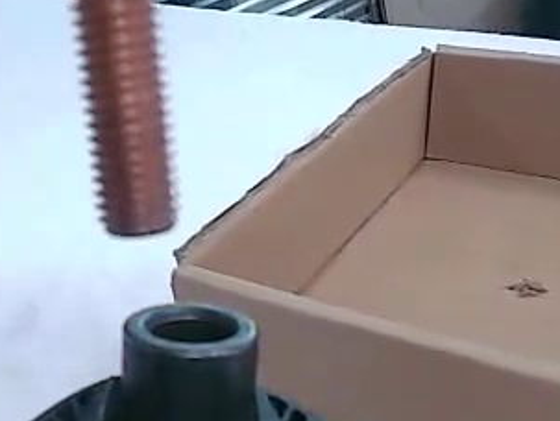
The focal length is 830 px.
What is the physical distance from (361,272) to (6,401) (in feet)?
0.365

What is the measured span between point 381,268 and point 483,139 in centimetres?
6.9

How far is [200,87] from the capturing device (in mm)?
418

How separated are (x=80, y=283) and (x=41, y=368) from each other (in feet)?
0.142

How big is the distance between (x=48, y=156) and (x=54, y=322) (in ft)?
0.422

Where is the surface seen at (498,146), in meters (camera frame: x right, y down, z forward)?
(0.075, -0.021, 0.296)

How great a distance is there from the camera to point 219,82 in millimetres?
421

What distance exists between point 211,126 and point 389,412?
21.7 centimetres

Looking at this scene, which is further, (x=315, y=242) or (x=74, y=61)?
(x=74, y=61)

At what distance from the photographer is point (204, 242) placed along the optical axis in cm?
20.1

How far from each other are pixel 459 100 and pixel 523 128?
0.077 ft

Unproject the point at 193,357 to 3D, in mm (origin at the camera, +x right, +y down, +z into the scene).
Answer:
(-12, 19, 109)

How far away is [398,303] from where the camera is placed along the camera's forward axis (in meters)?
0.241

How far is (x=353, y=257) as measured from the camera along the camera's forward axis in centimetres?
26.5

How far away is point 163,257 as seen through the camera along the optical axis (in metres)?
0.277

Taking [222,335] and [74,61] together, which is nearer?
[222,335]

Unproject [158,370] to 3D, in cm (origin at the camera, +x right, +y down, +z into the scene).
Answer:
(-1.6, 2.1, 11.0)

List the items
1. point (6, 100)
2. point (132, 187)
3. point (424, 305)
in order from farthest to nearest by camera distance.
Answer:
1. point (6, 100)
2. point (424, 305)
3. point (132, 187)

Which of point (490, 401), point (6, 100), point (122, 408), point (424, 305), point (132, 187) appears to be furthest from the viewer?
point (6, 100)

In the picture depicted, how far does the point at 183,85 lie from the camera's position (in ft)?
1.388

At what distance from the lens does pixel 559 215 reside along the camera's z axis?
0.905 ft

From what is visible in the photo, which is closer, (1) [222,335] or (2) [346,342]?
(1) [222,335]

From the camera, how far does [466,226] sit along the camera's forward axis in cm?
27.5
